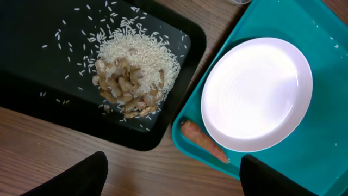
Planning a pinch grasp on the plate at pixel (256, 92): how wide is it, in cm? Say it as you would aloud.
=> nineteen centimetres
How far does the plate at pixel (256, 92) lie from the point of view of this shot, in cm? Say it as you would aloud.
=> twenty-nine centimetres
